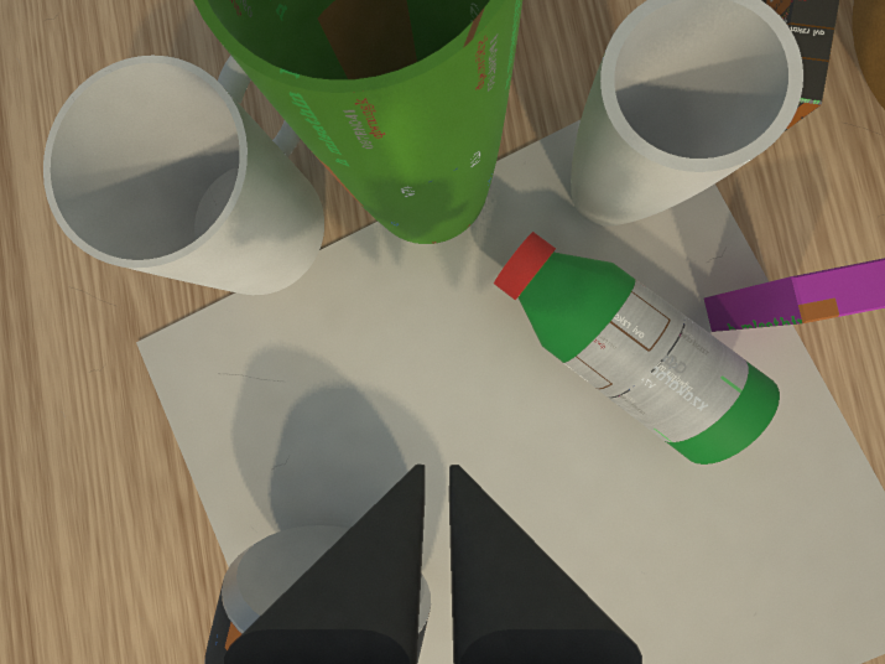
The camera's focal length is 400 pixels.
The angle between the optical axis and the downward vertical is 6°.
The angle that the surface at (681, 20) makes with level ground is 89°.
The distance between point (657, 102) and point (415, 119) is 13.4 cm.
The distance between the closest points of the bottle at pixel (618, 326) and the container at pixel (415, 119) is 2.8 cm.
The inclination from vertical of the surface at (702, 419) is 63°.
